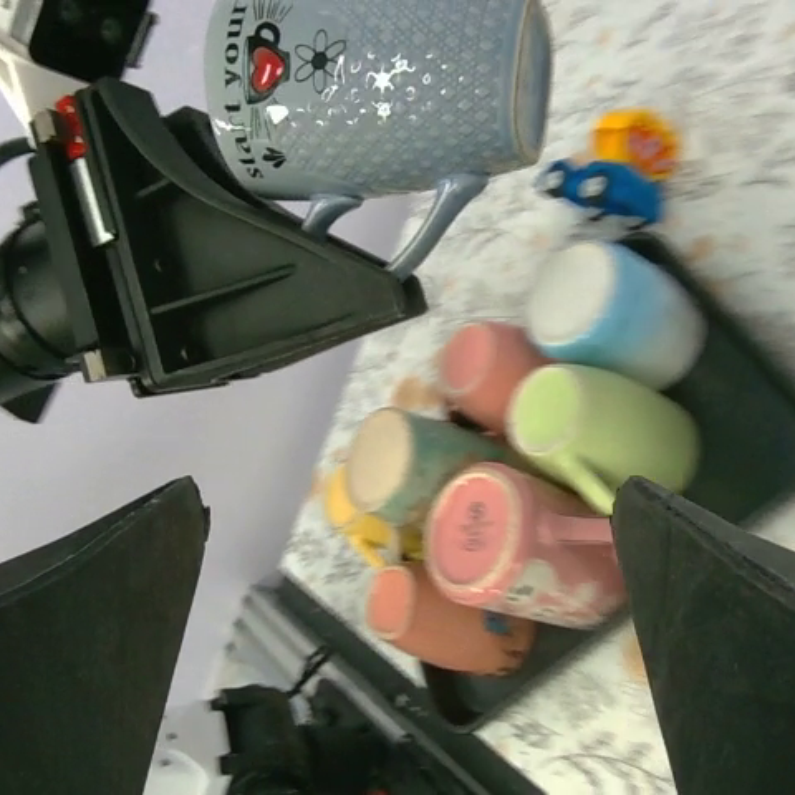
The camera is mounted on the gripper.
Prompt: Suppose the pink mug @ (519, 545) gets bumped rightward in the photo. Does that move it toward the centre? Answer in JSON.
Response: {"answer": "no"}

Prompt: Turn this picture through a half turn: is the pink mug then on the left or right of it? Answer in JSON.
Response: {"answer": "left"}

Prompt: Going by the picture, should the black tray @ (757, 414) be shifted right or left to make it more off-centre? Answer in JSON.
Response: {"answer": "right"}

